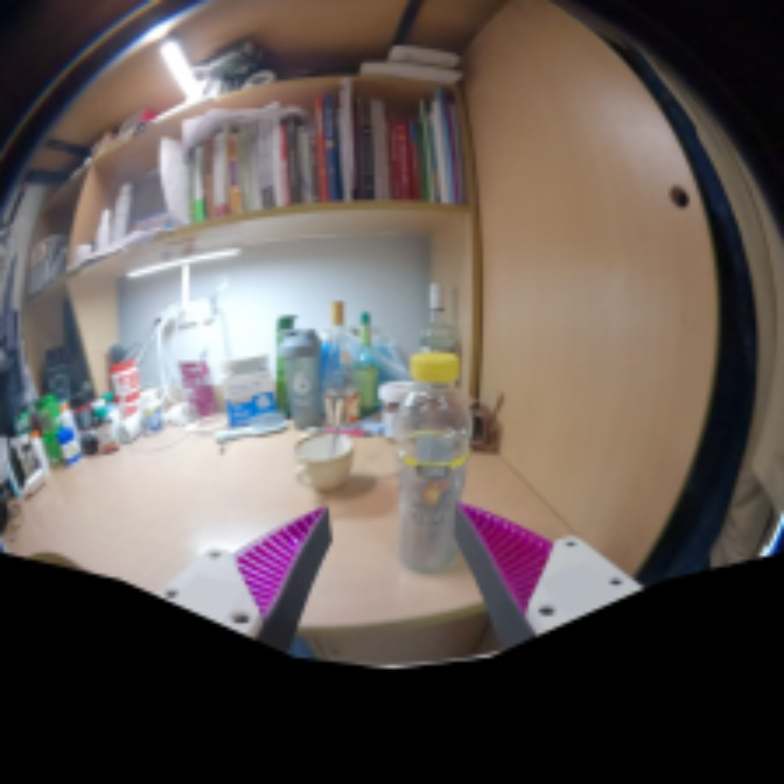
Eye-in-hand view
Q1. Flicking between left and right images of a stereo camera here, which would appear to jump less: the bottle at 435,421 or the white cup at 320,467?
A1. the white cup

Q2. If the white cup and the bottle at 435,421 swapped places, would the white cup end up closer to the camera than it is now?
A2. yes

